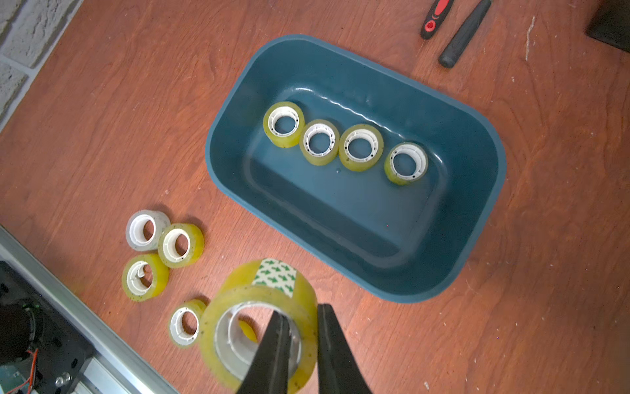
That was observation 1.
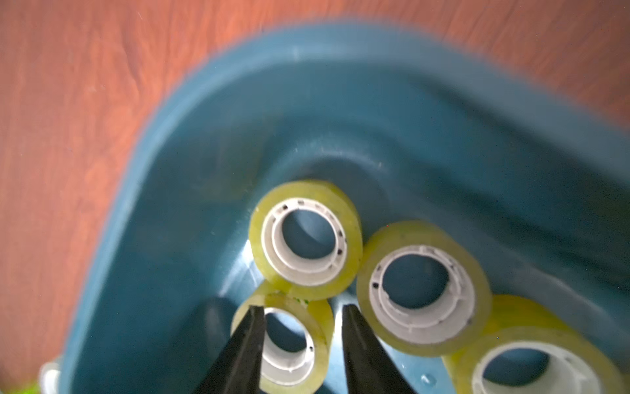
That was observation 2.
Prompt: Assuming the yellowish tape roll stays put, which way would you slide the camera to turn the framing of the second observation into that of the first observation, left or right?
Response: Right

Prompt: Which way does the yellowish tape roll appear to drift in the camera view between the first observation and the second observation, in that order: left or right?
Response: Right

